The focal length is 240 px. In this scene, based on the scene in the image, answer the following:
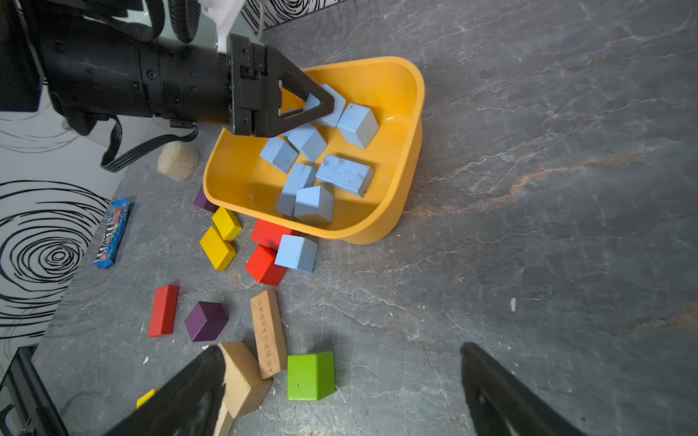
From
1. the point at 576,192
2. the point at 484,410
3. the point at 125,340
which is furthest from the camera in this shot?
the point at 125,340

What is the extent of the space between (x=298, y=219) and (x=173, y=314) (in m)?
0.234

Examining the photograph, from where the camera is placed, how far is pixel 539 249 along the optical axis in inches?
7.11

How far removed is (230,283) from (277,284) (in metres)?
0.077

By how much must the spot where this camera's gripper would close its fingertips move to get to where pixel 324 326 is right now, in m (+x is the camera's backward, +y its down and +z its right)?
(-0.140, 0.048, -0.017)

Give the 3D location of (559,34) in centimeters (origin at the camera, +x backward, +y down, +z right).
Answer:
(-22.5, -15.7, 20.2)

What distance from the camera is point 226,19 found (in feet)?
0.632

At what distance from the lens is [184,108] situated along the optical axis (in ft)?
0.638

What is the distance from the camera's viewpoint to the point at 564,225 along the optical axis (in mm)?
179

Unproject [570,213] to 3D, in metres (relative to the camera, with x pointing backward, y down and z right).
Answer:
(-0.179, -0.002, 0.169)

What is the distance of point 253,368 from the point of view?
0.240 meters

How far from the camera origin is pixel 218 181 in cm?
30.6

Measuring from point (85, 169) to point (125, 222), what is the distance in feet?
0.718

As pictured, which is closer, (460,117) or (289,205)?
(460,117)

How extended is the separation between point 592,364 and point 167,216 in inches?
21.37

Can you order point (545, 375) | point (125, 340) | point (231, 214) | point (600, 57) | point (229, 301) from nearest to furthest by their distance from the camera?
1. point (545, 375)
2. point (600, 57)
3. point (229, 301)
4. point (231, 214)
5. point (125, 340)

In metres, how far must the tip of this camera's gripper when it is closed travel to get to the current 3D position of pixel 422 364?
0.127

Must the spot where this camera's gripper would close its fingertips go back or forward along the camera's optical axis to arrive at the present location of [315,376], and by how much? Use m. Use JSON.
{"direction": "forward", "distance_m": 0.098}

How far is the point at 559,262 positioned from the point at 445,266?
2.94 inches

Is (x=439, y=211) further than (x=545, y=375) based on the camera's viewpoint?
Yes

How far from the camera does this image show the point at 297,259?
9.43 inches

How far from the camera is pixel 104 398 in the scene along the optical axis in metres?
0.346

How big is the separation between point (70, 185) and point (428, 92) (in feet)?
2.519

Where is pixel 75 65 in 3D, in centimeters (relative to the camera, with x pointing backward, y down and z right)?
(-15.6, -9.0, -17.0)

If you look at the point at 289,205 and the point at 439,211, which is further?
the point at 289,205

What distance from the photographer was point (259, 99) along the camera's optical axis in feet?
0.633

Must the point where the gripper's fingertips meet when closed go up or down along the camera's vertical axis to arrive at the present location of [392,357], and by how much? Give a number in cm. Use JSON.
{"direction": "down", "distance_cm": 5.8}
